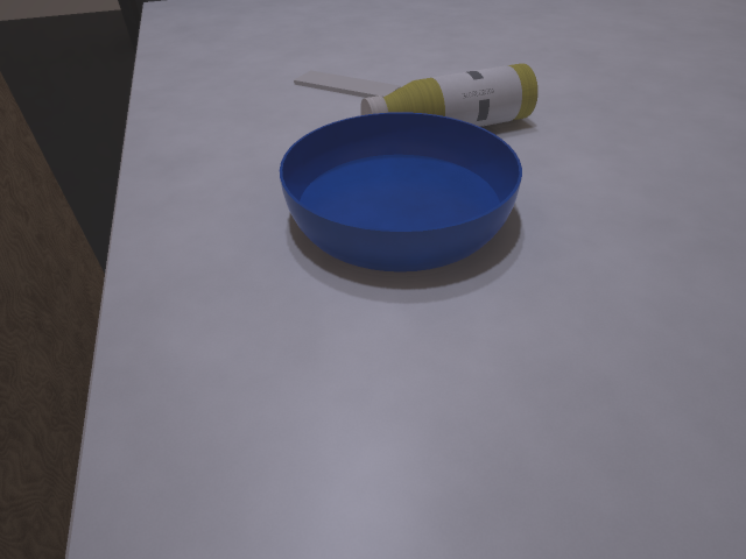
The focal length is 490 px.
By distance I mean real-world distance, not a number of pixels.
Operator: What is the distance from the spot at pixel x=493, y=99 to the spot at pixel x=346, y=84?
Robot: about 0.165 m
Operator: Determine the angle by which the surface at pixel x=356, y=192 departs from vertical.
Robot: about 90°
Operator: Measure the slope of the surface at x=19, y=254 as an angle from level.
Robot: about 90°
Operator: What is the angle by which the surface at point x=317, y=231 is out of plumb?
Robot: about 8°
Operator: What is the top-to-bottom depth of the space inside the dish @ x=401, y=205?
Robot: about 0.030 m
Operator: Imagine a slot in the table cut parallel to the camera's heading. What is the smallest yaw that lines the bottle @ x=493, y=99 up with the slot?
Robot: about 71°
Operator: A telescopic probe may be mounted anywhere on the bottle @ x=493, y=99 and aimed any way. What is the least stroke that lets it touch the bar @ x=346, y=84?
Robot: about 0.057 m
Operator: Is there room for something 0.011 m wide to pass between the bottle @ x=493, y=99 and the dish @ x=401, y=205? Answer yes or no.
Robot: no
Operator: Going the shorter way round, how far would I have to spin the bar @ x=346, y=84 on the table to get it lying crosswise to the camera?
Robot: about 28°
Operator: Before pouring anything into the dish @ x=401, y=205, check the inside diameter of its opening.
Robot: about 0.144 m
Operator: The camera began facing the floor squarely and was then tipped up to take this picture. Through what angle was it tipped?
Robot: about 48°
